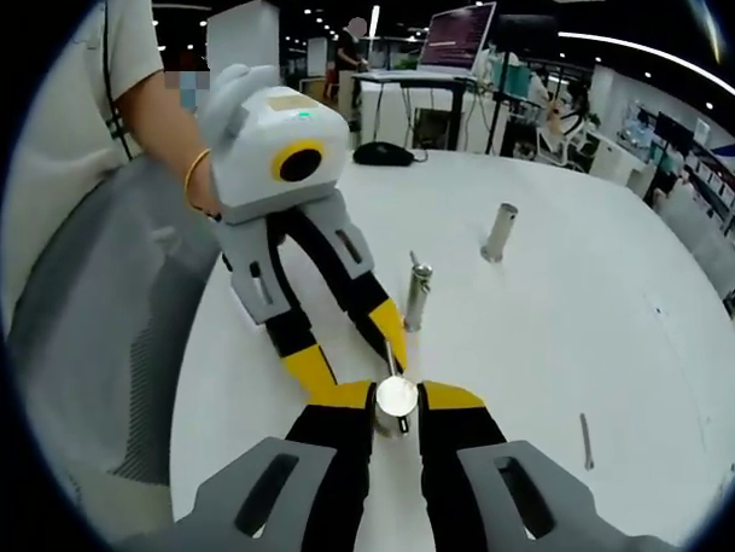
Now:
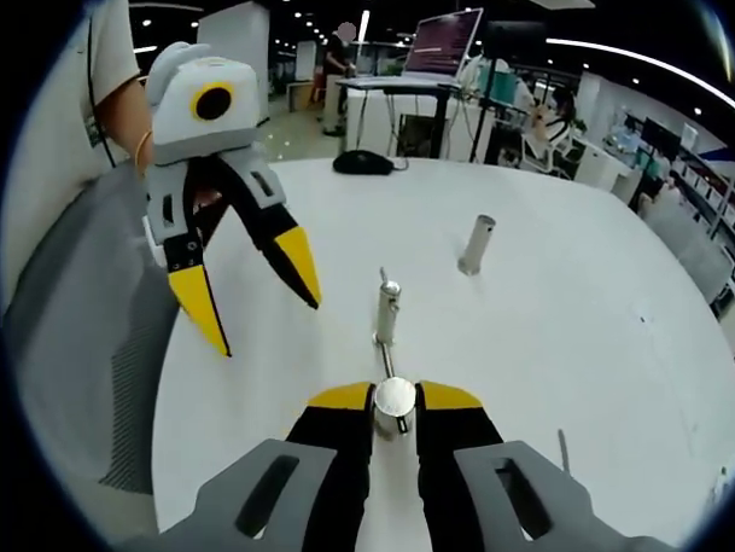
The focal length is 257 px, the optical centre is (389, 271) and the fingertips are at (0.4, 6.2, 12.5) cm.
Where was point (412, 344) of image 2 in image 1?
[436, 329]
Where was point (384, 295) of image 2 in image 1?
[416, 276]
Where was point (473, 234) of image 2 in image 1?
[496, 222]
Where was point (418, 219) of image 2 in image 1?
[440, 208]
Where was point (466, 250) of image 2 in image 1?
[489, 239]
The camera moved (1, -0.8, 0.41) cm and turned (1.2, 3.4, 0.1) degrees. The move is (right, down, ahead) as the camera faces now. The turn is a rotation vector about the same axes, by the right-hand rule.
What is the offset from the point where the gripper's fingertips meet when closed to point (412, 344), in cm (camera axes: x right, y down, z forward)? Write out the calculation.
Match in image 1: (436, 329)
Lens distortion: too large to triangulate
Depth ~ 20.3 cm
Right of the camera ~ 1.9 cm
Down from the camera ~ 6.0 cm
From the fingertips = (right, down, depth) - fingertips = (1.9, 6.0, 20.3) - (0.4, 6.2, 12.5) = (1.5, -0.2, 7.8) cm
Between the fingers? no
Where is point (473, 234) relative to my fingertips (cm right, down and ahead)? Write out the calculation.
Match in image 1: (496, 222)
Lens distortion: small
With the camera's turn undone = (496, 222) rotated by (-1.2, -3.4, -0.1) degrees = (478, 228)
Disparity in y = 228 - 234 = -6 px, too small to triangulate
Depth ~ 24.5 cm
Right of the camera ~ 8.4 cm
Down from the camera ~ -3.7 cm
From the fingertips = (right, down, depth) - fingertips = (8.4, -3.7, 24.5) - (0.4, 6.2, 12.5) = (8.0, -9.9, 12.0) cm
Between the fingers? no
